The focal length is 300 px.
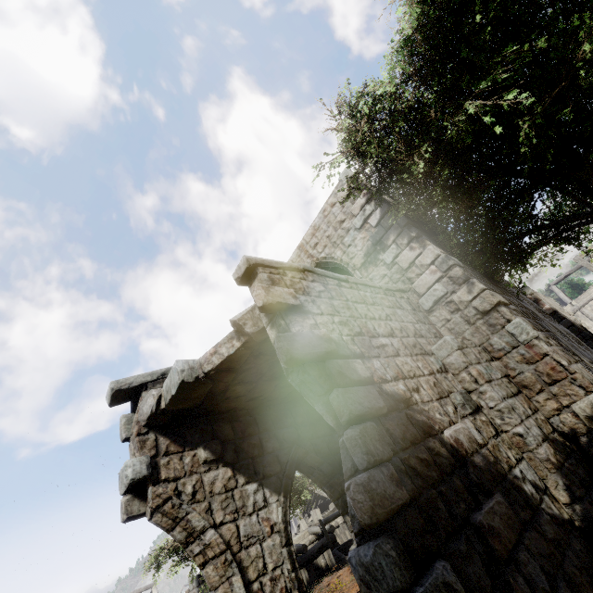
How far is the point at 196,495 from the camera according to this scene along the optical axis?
480 cm

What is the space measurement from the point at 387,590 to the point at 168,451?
4001 millimetres

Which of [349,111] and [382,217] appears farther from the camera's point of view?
[382,217]

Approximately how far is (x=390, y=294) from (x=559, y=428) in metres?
3.87

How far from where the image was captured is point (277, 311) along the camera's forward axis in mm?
4074

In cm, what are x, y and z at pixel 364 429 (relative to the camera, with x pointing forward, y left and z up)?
(308, -71, -138)

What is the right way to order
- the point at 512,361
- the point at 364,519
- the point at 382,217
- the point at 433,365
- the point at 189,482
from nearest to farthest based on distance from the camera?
the point at 364,519
the point at 189,482
the point at 433,365
the point at 512,361
the point at 382,217

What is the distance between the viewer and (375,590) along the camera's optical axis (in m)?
2.37

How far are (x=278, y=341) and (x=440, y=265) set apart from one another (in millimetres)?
5325

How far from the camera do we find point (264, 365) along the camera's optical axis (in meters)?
5.34

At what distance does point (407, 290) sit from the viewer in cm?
782

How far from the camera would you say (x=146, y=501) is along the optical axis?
14.9 feet

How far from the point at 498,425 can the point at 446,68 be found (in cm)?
695

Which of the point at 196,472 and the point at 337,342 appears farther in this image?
the point at 196,472

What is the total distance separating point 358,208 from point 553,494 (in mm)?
7741

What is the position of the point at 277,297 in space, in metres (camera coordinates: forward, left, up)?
(4.07, 0.26, -0.02)

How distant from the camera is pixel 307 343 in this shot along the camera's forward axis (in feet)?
12.0

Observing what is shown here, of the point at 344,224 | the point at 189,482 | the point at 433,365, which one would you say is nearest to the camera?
the point at 189,482

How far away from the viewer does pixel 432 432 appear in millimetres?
3885

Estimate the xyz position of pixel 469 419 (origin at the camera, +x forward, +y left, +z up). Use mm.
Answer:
(4570, -2664, -1892)

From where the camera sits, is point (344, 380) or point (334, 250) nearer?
point (344, 380)

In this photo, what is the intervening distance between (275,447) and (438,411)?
11.2ft

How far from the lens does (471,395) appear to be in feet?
17.2
